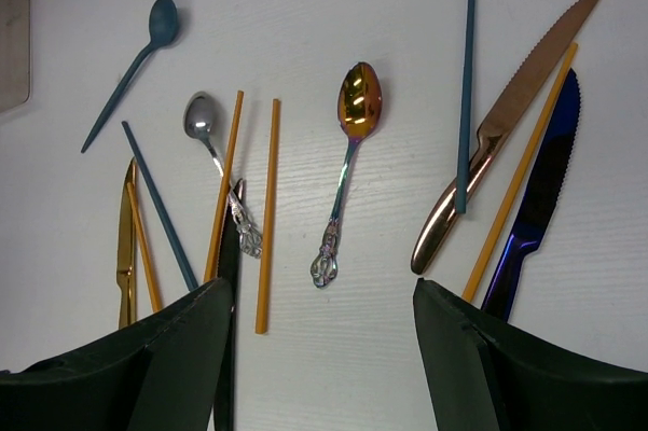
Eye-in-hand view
Q: Which would a tape measure from the camera show a smaller reading for, the blue knife at (539,204) or the teal spoon at (146,52)?
A: the blue knife
Q: If the camera photo were rotated 180 degrees, which side of the silver spoon at (202,117) would the blue knife at (539,204) appear on: left or right?
A: left
Q: If the arms must not cross, with one working from the image's left and the other from its right, which object goes to the left arm, the blue knife at (539,204) or the silver spoon at (202,117)?
A: the silver spoon
Q: If you rotated this photo by 180 degrees, would the teal spoon at (146,52) be the lower of the two, compared with the silver spoon at (202,117)?
A: yes
Q: If tape were laid horizontally from the left edge of the picture, which would it reach using less tape, the copper-gold spoon at (358,96) or the copper knife at (507,112)?
A: the copper-gold spoon
